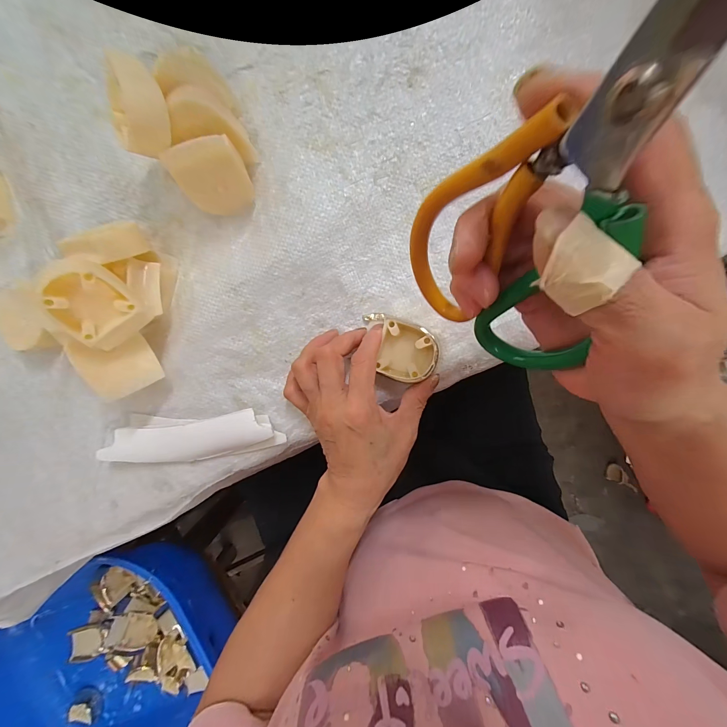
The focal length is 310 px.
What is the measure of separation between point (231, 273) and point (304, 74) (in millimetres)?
170

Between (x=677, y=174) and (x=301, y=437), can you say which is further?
(x=301, y=437)

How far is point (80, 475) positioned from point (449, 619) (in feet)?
1.122

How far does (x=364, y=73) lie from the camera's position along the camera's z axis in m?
0.249

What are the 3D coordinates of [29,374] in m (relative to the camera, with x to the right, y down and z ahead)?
(-0.323, 0.011, 0.301)

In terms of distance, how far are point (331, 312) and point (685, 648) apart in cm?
28.9

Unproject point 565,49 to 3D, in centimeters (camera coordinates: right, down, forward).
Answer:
(15.3, -23.7, 23.5)

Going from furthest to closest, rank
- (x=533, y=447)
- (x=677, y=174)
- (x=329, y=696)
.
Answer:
(x=533, y=447) > (x=329, y=696) > (x=677, y=174)

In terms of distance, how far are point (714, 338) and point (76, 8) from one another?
1.677 ft

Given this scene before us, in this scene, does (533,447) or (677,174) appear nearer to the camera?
(677,174)

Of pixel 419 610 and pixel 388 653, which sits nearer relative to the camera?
pixel 388 653

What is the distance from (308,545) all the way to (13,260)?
38.1cm

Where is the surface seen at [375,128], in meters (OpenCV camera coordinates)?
(0.010, -0.191, 0.253)

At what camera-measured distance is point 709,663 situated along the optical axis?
154 millimetres

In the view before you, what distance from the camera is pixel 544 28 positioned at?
238mm

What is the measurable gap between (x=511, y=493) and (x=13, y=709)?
978 millimetres

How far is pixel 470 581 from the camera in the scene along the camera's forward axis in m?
0.211

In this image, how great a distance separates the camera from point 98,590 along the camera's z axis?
46.9cm

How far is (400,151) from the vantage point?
9.97 inches

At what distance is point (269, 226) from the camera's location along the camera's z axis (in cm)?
25.9

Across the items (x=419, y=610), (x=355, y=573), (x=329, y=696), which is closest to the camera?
(x=329, y=696)

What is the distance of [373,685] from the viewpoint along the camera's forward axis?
0.161 metres

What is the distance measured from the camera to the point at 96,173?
27.4 centimetres
